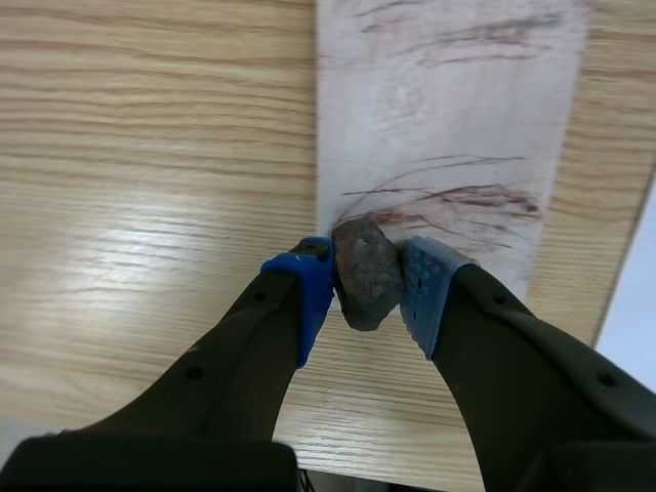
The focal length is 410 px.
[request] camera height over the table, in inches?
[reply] It's 4.6 inches up.
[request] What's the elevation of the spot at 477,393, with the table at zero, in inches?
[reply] It's 1.4 inches up.
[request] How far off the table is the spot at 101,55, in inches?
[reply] It's 0.0 inches up.
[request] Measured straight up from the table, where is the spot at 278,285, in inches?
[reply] It's 1.2 inches up.
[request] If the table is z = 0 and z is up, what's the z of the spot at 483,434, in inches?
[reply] It's 1.6 inches up.
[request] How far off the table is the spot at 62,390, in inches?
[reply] Its height is 0.0 inches.
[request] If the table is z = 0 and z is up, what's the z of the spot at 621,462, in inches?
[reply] It's 3.0 inches up.
